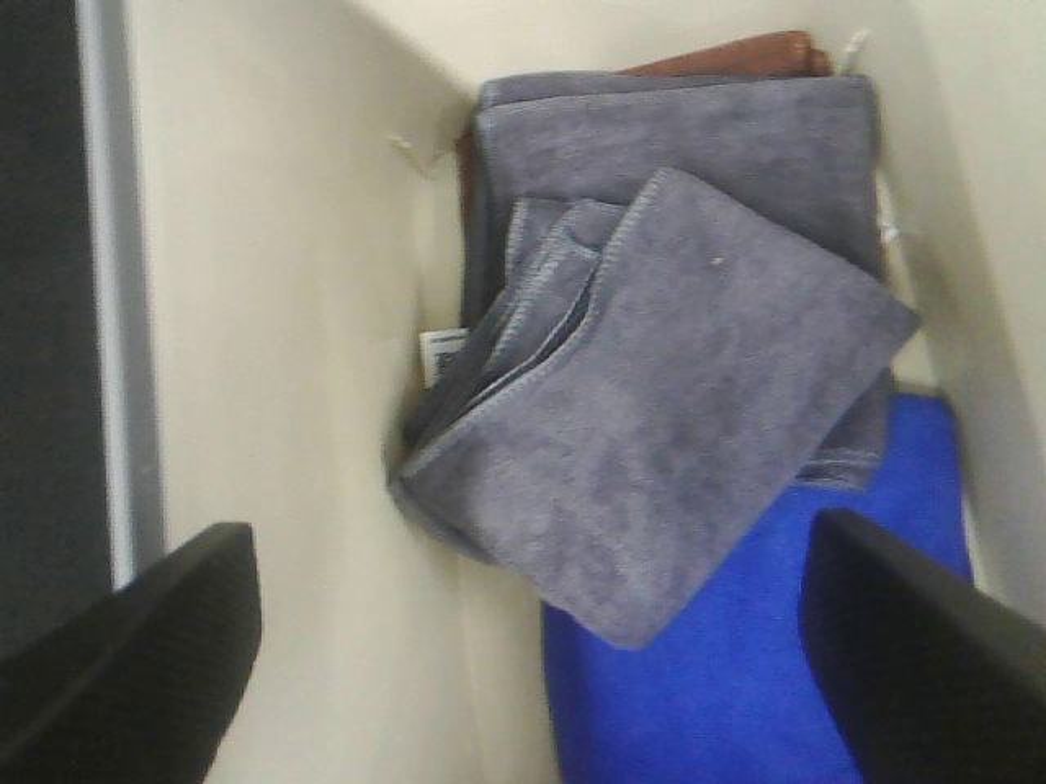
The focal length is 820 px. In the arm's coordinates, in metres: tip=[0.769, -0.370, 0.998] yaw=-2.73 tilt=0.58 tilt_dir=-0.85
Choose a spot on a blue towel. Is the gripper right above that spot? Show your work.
Blue towel: pixel (768, 670)
Spot straight below the gripper: (617, 537)
Error right in the image: about 0.058 m
Error up in the image: about -0.050 m
Image right, in the arm's axes = (cos(yaw), sin(yaw)) = (cos(-2.73), sin(-2.73)) = (-0.916, -0.400)
Image up, in the arm's axes = (-sin(yaw), cos(yaw)) = (0.400, -0.916)
Move = error right * image right + error up * image up = 0.058 * (-0.916, -0.400) + (-0.050) * (0.400, -0.916) = (-0.073, 0.023) m
Target = tip + move = (0.769, -0.370) + (-0.073, 0.023) = (0.696, -0.347) m
Length of the move = sqrt((-0.073)^2 + 0.023^2) = 0.077 m
Lined up (within 0.02 m)? 0.077 >= 0.02, so no
